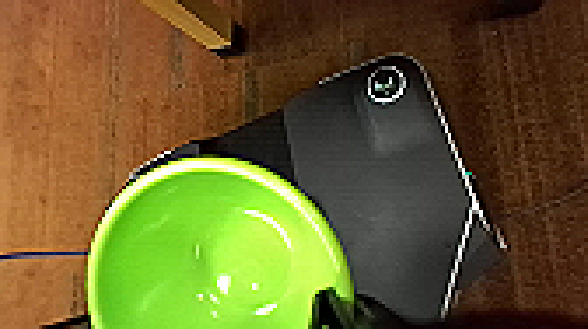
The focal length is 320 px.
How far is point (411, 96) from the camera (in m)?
0.44
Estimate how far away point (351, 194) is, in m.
0.45
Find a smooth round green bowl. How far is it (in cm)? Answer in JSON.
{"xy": [215, 257], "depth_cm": 16.5}
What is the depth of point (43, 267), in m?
1.18
